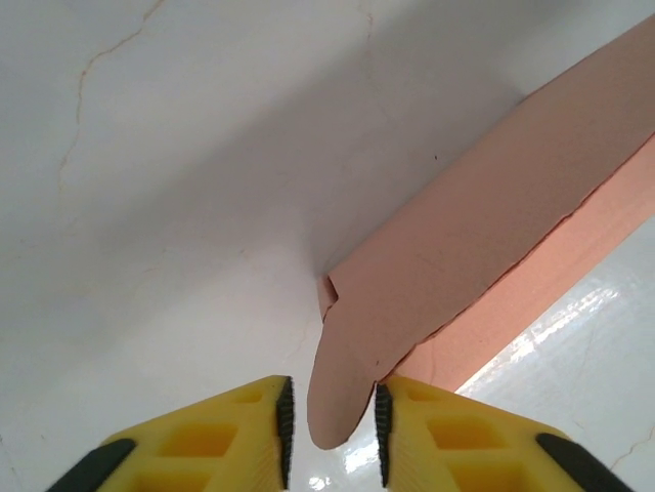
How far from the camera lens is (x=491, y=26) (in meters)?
0.217

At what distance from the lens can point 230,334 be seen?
0.711ft

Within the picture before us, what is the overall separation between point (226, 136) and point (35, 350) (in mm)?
155

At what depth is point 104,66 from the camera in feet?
0.704

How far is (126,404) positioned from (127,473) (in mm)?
189

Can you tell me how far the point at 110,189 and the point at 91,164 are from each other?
0.017m

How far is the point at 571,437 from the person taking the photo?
0.220 metres

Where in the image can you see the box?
(481, 247)

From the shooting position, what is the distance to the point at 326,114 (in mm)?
216

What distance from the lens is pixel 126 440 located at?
2.49 inches

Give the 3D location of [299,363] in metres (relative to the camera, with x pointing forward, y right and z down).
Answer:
(0.217, -0.016, 0.064)

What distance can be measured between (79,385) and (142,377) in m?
0.035

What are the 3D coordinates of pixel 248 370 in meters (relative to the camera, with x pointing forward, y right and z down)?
(0.217, -0.043, 0.067)

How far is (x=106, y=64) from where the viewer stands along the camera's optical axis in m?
0.215

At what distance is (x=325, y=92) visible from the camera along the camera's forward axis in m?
0.216
